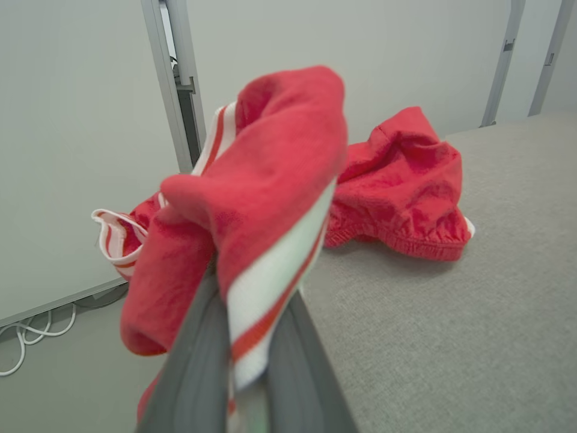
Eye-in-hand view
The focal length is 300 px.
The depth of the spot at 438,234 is 24.6 centimeters.
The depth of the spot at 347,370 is 20.5 centimeters.
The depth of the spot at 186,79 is 57.1 centimeters.
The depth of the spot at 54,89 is 45.5 centimeters.
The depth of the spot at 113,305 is 70.6 centimeters.
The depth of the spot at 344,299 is 25.2 centimeters.
